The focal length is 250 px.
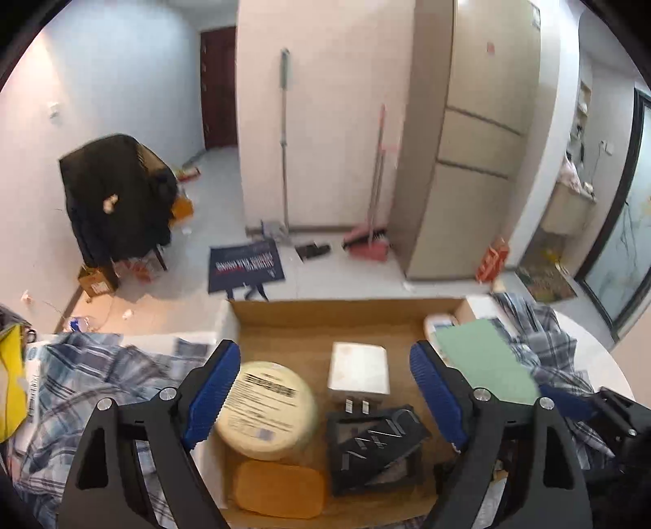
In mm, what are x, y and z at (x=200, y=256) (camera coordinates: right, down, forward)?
(-799, -114, 1465)

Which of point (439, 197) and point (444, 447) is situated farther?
point (439, 197)

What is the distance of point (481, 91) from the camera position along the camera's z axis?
26.47 inches

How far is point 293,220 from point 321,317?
4.667ft

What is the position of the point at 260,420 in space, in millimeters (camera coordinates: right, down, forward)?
(-41, 91, 133)

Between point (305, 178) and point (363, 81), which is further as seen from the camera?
point (305, 178)

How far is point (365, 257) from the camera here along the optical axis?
1.497 metres

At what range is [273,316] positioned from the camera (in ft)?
0.743

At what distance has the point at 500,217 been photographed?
1.108m

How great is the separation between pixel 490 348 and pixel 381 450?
110mm

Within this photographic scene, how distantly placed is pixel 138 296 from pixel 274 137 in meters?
1.210

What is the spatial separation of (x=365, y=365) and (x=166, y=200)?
1192mm

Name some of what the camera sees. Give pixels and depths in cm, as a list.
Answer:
- printed label [267, 411]: 13.8 cm
- small white square box [359, 372]: 18.3 cm

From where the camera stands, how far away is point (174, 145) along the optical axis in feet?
7.893

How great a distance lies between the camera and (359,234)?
4.692 feet

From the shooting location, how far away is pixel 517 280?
1.453 m

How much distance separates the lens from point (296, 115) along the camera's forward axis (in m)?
1.147
